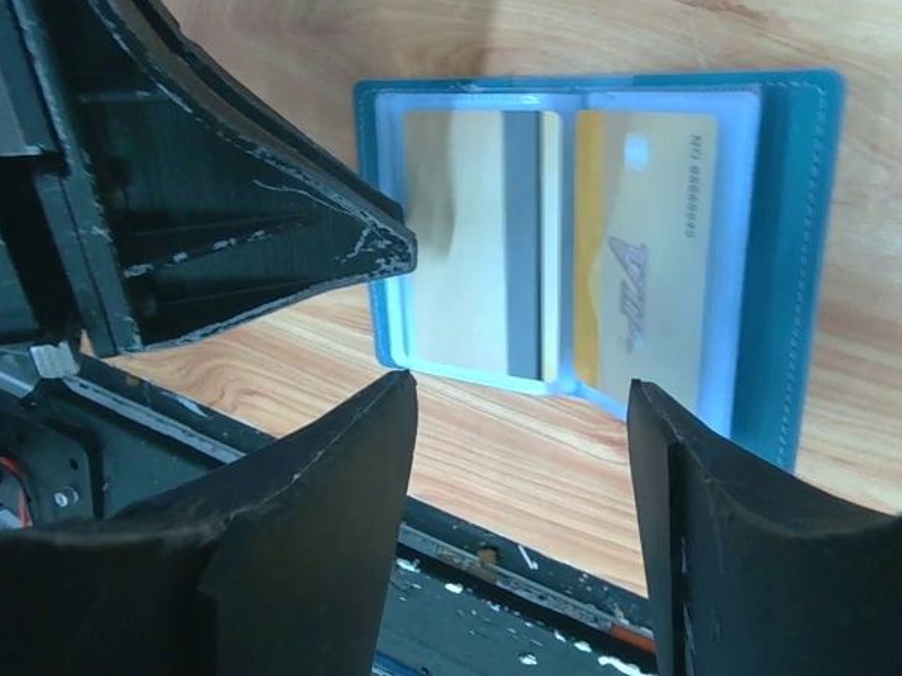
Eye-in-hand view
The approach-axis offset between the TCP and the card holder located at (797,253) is 0.040 m.
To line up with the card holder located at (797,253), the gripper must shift right.
